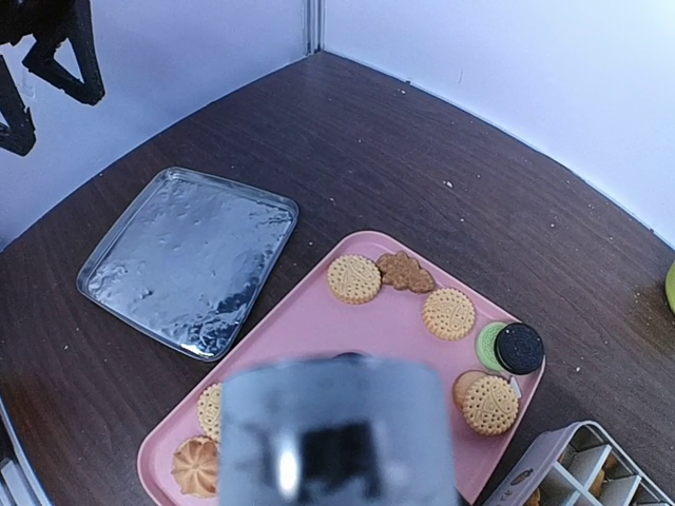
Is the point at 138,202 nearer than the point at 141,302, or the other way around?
the point at 141,302

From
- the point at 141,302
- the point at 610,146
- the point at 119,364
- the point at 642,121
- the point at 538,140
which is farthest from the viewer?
the point at 538,140

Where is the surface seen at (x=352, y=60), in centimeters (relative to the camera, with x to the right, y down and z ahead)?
(1.9, -36.2, 61.9)

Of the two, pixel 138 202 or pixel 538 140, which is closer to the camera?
pixel 138 202

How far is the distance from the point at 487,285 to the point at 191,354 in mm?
279

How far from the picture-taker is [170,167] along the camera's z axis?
406 mm

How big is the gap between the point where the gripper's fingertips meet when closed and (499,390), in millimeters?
206

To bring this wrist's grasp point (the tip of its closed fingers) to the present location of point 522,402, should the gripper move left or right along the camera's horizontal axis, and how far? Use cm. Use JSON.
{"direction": "right", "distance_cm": 14.7}

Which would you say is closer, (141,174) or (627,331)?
(627,331)

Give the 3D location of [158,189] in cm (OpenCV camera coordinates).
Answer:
(-21.5, -7.1, 37.6)

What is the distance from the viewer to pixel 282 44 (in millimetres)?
591

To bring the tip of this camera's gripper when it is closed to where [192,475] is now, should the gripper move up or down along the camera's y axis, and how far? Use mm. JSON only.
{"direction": "down", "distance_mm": 104}

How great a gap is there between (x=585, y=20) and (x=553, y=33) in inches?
2.06

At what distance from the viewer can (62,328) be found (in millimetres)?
274

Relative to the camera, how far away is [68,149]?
14.59 inches

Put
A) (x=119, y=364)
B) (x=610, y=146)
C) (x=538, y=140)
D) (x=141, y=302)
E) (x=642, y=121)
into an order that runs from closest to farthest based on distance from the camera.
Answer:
(x=119, y=364)
(x=141, y=302)
(x=642, y=121)
(x=610, y=146)
(x=538, y=140)

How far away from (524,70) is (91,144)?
62.7cm

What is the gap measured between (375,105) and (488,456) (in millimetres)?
466

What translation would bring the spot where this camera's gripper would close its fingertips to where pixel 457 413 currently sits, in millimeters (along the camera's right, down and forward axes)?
(89, 76, 163)

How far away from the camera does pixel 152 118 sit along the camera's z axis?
0.472m

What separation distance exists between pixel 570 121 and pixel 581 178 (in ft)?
0.280

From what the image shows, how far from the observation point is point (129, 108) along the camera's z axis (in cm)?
42.7

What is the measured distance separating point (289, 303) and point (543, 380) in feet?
0.785

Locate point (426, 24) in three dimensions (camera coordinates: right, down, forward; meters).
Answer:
(0.134, -0.360, 0.483)

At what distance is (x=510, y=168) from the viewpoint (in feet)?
1.434

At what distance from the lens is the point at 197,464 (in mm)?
207

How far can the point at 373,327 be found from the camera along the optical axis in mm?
297
